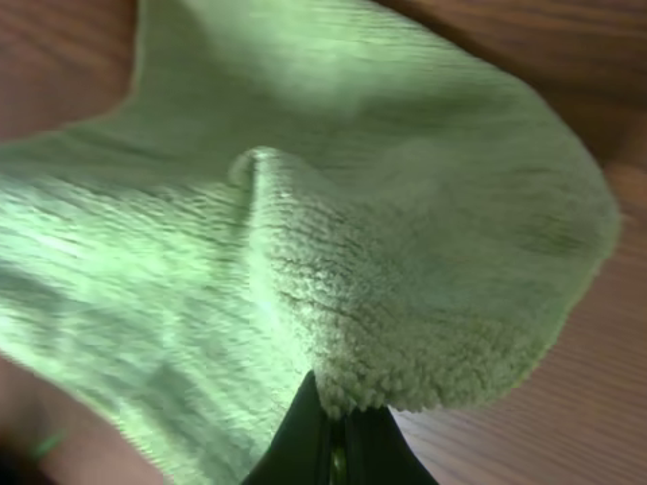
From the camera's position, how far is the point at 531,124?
0.207 meters

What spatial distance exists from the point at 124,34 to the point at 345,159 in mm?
181

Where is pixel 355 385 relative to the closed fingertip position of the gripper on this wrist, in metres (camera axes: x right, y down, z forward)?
(0.004, -0.008, -0.016)

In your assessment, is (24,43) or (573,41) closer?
(573,41)

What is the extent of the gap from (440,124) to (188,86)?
0.519ft

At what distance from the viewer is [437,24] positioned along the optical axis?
0.722ft

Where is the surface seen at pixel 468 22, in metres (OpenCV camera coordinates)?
(0.072, -0.110, 0.215)

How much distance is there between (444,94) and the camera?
220 millimetres

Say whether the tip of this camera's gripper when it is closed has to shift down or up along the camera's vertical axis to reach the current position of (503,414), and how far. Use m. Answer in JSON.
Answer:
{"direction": "down", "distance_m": 0.062}

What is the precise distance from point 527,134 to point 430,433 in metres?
0.179

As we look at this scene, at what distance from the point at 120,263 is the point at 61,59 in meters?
0.216

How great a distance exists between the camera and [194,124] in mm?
266

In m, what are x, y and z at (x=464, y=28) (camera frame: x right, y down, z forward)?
(0.071, -0.107, 0.216)

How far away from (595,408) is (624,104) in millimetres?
154

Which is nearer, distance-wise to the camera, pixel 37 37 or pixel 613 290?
pixel 613 290

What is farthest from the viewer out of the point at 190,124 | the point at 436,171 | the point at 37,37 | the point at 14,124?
the point at 14,124

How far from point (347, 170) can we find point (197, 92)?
114 millimetres

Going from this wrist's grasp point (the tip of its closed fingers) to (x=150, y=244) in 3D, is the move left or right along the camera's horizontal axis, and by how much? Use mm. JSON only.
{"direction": "left", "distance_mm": 74}

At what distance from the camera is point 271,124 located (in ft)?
0.834

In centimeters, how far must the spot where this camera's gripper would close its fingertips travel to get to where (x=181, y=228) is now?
11.4

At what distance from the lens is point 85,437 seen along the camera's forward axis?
0.381 meters

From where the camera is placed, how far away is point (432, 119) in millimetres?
223

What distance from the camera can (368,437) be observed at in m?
0.064

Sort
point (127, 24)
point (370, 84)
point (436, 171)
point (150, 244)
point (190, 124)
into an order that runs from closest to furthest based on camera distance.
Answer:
1. point (150, 244)
2. point (436, 171)
3. point (370, 84)
4. point (190, 124)
5. point (127, 24)

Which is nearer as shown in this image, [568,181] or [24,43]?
[568,181]

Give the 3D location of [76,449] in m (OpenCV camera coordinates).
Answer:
(-0.219, 0.183, 0.389)

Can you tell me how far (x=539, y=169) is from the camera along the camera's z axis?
0.198 meters
